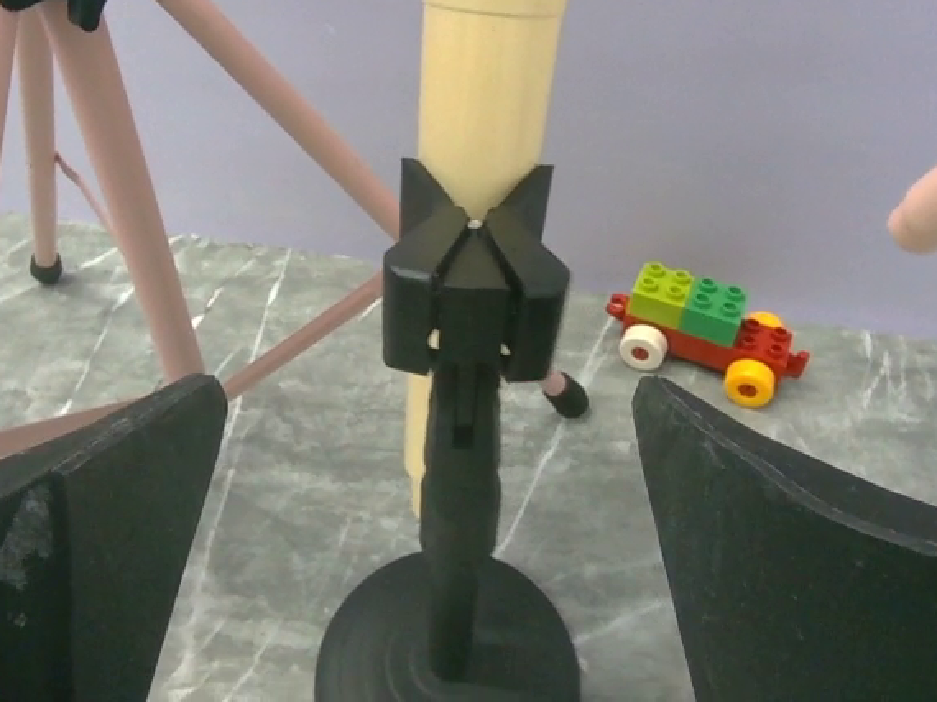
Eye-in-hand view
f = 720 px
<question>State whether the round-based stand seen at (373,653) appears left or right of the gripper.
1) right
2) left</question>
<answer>2</answer>
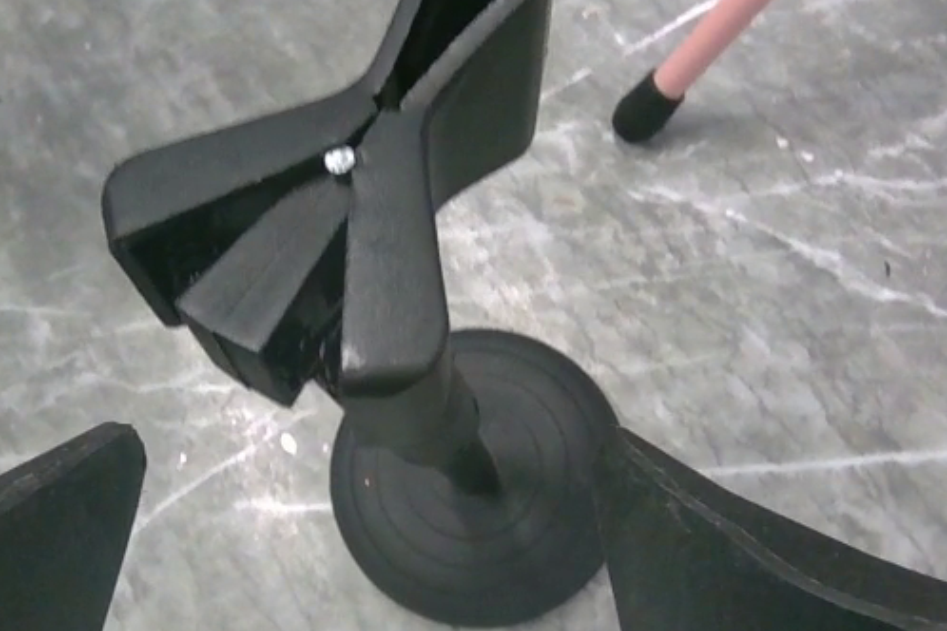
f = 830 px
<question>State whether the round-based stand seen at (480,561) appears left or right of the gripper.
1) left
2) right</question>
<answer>2</answer>
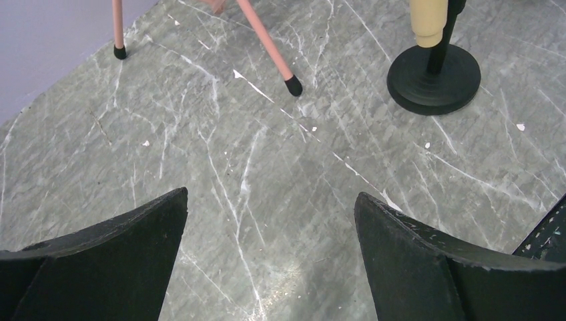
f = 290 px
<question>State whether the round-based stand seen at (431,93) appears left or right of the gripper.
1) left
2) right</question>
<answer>2</answer>
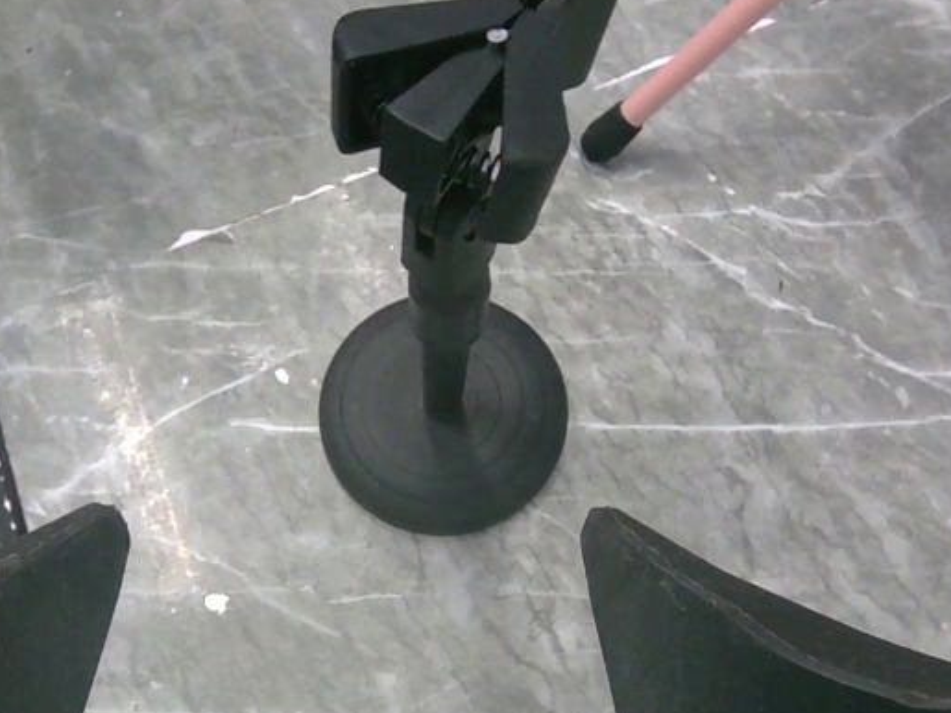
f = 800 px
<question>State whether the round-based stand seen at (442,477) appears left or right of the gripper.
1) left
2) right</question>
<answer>2</answer>
